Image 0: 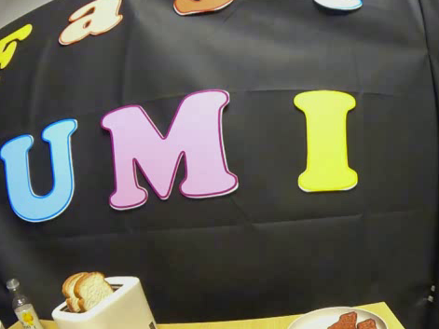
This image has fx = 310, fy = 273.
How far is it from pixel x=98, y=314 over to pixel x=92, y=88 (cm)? 66.8 centimeters
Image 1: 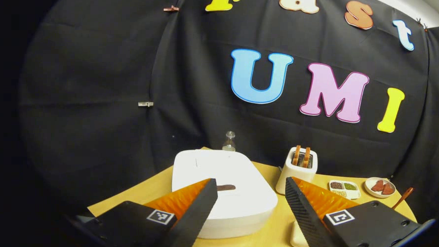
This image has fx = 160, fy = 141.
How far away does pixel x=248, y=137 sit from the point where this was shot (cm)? 81.3 centimeters
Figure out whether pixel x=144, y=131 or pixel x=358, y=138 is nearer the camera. Pixel x=358, y=138
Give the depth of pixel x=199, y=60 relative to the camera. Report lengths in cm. 80.7 centimeters
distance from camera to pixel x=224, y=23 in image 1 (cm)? 73.0 centimeters
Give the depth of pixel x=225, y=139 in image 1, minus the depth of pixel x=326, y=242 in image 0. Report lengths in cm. 11.2 centimeters
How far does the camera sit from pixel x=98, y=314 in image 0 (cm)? 46.3 centimeters
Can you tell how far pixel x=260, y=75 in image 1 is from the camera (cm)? 72.3 centimeters
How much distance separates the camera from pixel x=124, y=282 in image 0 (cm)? 60.1 centimeters
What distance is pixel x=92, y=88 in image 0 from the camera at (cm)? 80.2 centimeters
